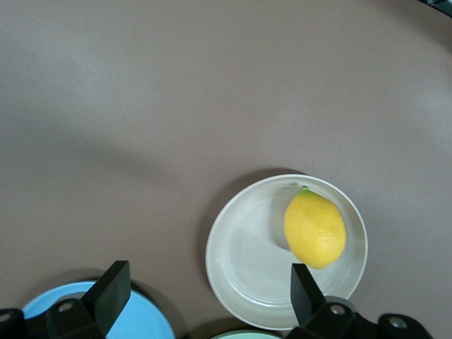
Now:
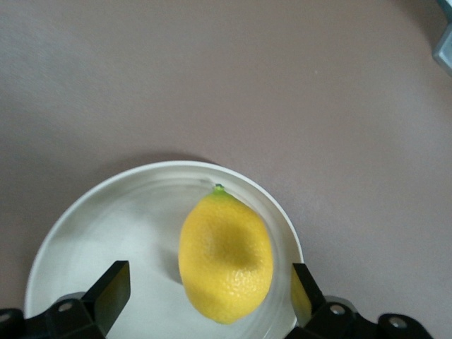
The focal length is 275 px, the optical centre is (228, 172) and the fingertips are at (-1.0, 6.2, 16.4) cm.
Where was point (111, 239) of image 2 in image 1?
[242, 224]
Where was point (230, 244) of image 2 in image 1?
[318, 222]
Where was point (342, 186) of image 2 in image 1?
[390, 174]
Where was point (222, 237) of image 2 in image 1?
[312, 218]
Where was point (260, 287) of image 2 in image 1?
[339, 245]
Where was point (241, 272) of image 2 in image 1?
[326, 238]
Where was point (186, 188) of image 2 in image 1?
[282, 189]
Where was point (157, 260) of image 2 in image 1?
[269, 235]
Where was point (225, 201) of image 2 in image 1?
[311, 197]
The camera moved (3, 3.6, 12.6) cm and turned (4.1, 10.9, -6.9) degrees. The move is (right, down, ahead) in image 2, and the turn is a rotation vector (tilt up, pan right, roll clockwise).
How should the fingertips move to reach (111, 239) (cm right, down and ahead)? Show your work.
In image 1: (242, 224)
Lens distortion: small
With the camera's turn undone = (242, 224) rotated by (-4.1, -10.9, 6.9) degrees = (182, 244)
Disparity in x = 182 - 111 = 71 px
Pixels from centre = 182 - 228 = -46 px
Depth = (focal length * move right - pixels from centre * move ahead) / disparity = (275 * 3 - (-46) * 12.6) / 71 = (825 - (-579.6)) / 71 = 1404.6 / 71 = 19.8 cm
Right of the camera = (x - centre x) * depth / focal length = (111 - 228) * 19.8 / 275 = -8.4 cm
Down from the camera = (y - centre y) * depth / focal length = (239 - 172) * 19.8 / 275 = 4.8 cm
From the fingertips = (right, down, depth) - fingertips = (-8.4, 4.8, 19.8) - (-1.0, 6.2, 16.4) = (-7.4, -1.4, 3.4) cm
Would the fingertips close on that exact spot? no
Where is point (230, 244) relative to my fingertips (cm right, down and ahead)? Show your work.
In image 1: (318, 222)
Lens distortion: small, but there's too little parallax to triangulate reliably
Depth by eye: about 16.4 cm
Right of the camera = (x - centre x) * depth / focal length = (230 - 228) * 16.4 / 275 = 0.1 cm
Down from the camera = (y - centre y) * depth / focal length = (244 - 172) * 16.4 / 275 = 4.3 cm
From the fingertips = (right, down, depth) - fingertips = (0.1, 4.3, 16.4) - (-1.0, 6.2, 16.4) = (1.1, -1.9, 0.0) cm
Would the fingertips close on that exact spot? no
